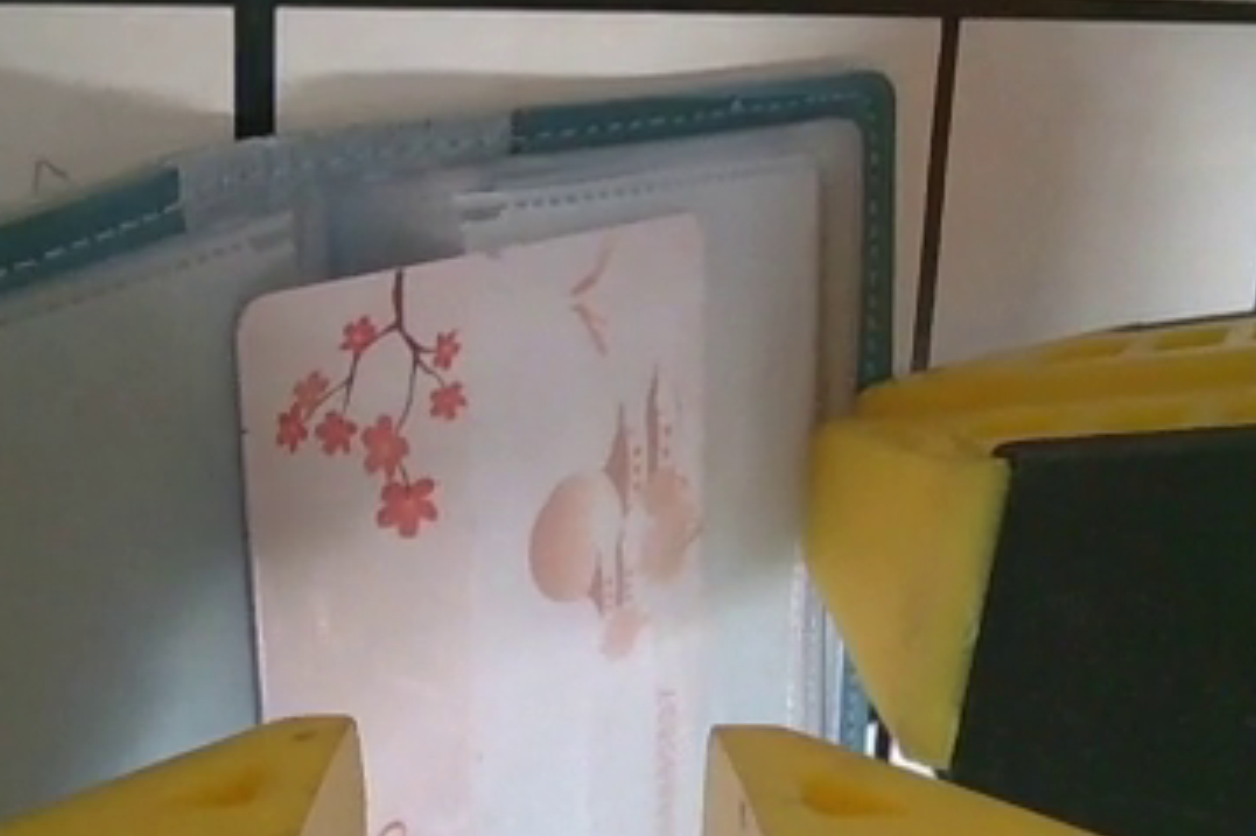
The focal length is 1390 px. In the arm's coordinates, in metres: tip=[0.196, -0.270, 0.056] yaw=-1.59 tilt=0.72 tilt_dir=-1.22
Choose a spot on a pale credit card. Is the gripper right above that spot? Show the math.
Pale credit card: at (523, 487)
Going straight down, the gripper lands at: (288, 616)
Error right in the picture ≈ 0.026 m
Error up in the picture ≈ 0.005 m
Picture right, in the arm's axes = (cos(yaw), sin(yaw)) = (cos(-1.59), sin(-1.59)) = (-0.019, -1.000)
Picture up, in the arm's axes = (-sin(yaw), cos(yaw)) = (1.000, -0.019)
Move = error right × picture right + error up × picture up = 0.026 × (-0.019, -1.000) + 0.005 × (1.000, -0.019) = (0.005, -0.026) m
Target = tip + move = (0.196, -0.270) + (0.005, -0.026) = (0.201, -0.296) m
Distance to move = √(0.005² + (-0.026)²) = 0.026 m
Lined up (within 0.02 m)? 0.026 ≥ 0.02, so no
